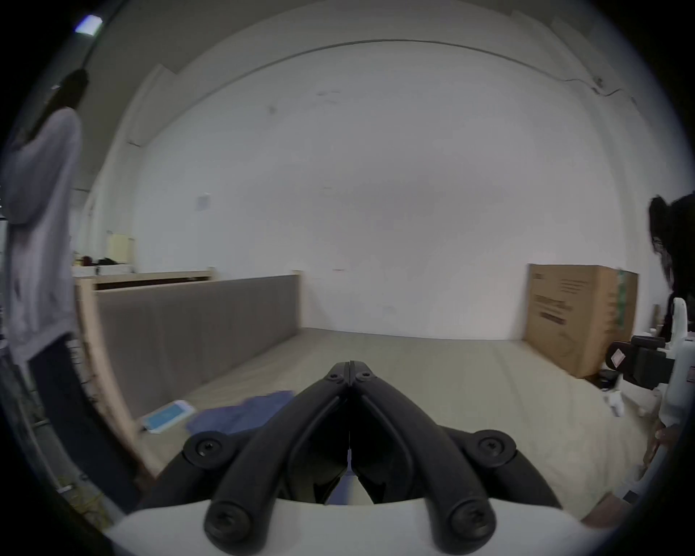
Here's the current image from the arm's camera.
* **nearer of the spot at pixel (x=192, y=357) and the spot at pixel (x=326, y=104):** spot at pixel (x=192, y=357)
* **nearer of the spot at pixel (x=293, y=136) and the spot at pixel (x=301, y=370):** spot at pixel (x=301, y=370)
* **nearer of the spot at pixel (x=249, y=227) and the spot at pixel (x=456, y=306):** spot at pixel (x=456, y=306)
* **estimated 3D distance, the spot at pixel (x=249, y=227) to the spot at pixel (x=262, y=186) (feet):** 1
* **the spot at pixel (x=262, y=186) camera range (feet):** 5
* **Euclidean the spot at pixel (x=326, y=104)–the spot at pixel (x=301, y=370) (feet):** 6
